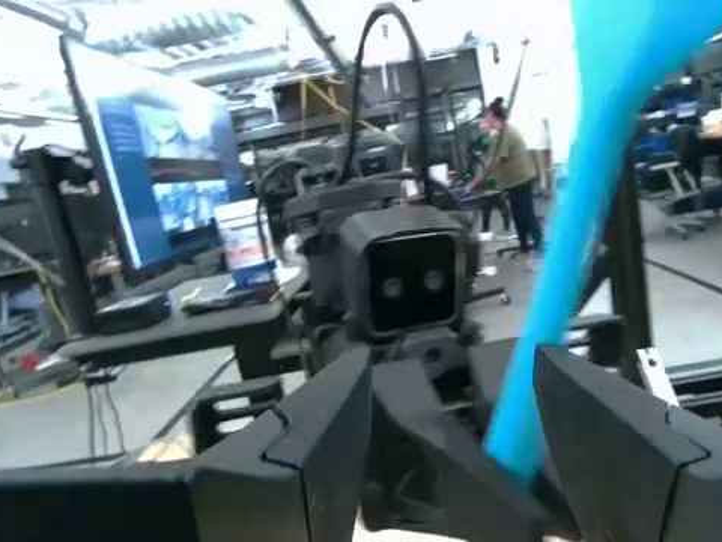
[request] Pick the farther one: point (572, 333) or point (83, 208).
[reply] Point (83, 208) is the more distant one.
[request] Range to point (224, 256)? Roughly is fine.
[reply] 45 inches or so.
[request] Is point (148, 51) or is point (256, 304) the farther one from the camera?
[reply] Point (148, 51) is more distant.
